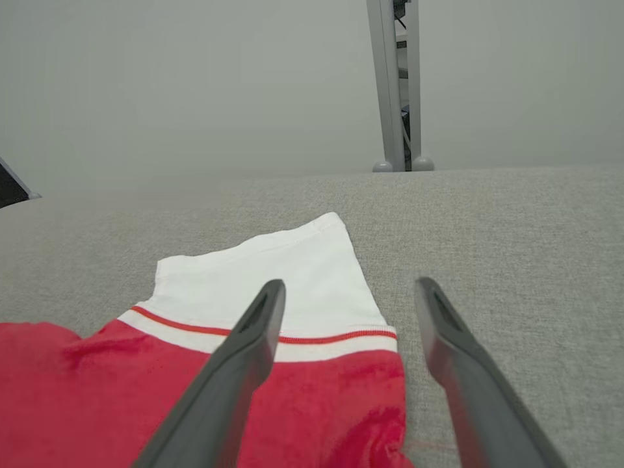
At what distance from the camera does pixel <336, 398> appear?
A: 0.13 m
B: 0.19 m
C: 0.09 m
A
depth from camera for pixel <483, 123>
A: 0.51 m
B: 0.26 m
A
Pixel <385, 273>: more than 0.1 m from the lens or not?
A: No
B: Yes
B
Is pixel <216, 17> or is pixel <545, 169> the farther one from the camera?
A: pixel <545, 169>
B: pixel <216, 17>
B
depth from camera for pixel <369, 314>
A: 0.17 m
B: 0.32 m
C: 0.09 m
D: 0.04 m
A
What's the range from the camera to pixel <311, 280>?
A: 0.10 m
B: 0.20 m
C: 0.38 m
B
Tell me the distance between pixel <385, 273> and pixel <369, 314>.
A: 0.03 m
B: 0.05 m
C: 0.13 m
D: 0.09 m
A
